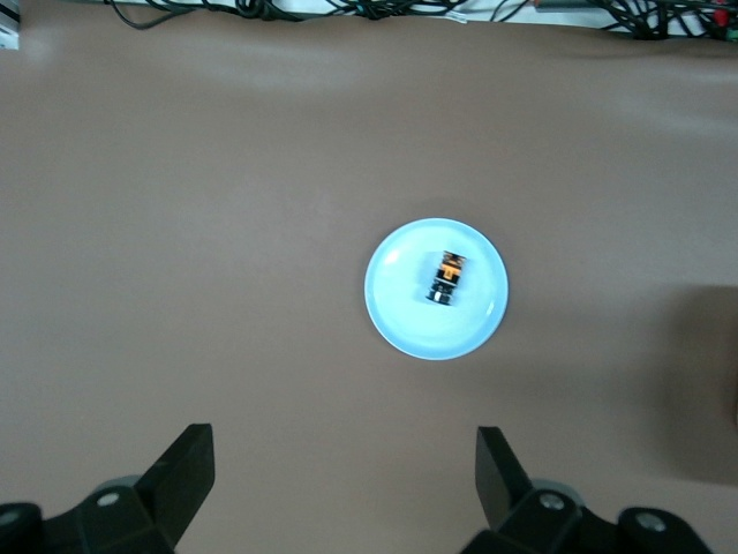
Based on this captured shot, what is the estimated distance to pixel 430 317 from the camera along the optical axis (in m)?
0.597

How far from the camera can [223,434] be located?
63.5cm

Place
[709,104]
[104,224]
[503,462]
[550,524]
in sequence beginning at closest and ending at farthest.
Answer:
[550,524] < [503,462] < [709,104] < [104,224]

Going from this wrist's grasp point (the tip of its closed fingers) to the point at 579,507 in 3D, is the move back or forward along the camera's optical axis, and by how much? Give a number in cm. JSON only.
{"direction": "back", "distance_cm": 5.9}

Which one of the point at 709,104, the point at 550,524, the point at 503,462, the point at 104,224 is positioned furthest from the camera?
the point at 104,224

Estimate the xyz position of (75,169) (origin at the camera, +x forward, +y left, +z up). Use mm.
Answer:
(644, 432, 164)

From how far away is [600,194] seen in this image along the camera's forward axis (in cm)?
58.3

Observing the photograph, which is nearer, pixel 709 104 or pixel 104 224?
pixel 709 104

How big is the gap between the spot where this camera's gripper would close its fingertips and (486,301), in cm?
45.4

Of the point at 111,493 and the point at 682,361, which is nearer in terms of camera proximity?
the point at 111,493

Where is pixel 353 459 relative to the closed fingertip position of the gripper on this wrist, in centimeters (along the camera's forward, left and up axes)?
(45.6, 1.6, -18.5)

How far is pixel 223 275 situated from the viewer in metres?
0.629

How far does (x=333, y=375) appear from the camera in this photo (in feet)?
2.032

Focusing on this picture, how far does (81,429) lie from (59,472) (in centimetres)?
7.4

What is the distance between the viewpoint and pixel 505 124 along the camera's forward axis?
1.940ft

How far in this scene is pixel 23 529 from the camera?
97mm

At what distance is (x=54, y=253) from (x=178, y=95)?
29.4cm

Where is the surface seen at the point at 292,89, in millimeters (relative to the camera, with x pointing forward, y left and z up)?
(615, 111, 266)

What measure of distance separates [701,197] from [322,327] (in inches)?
20.68

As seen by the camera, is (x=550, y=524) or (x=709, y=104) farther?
(x=709, y=104)

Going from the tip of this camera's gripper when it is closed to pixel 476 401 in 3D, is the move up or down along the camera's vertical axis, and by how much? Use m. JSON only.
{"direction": "down", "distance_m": 0.099}

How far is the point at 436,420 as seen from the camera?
0.609 metres

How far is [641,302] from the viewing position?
0.582 meters

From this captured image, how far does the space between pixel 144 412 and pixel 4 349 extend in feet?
0.777

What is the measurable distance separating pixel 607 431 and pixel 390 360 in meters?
0.302

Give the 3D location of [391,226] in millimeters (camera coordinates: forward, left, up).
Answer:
(607, -26, 75)

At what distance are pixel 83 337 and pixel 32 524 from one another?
25.60 inches
